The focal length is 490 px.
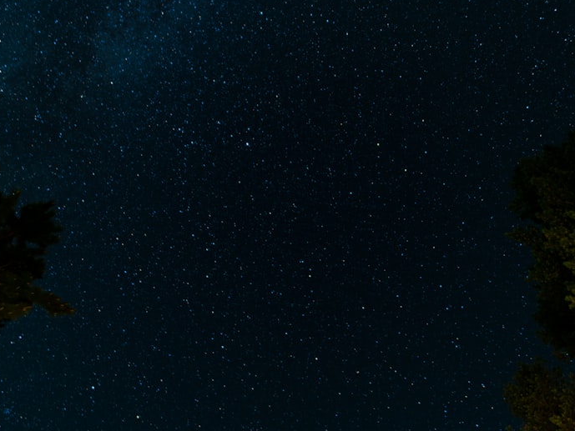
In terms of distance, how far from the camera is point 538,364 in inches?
383

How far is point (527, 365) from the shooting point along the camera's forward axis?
985cm

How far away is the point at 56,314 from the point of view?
5331 mm

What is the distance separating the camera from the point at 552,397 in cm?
941

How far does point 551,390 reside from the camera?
9.44m

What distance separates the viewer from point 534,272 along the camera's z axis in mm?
7981

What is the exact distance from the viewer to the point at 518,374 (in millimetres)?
9892

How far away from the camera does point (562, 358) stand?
30.2 feet

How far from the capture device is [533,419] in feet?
31.0
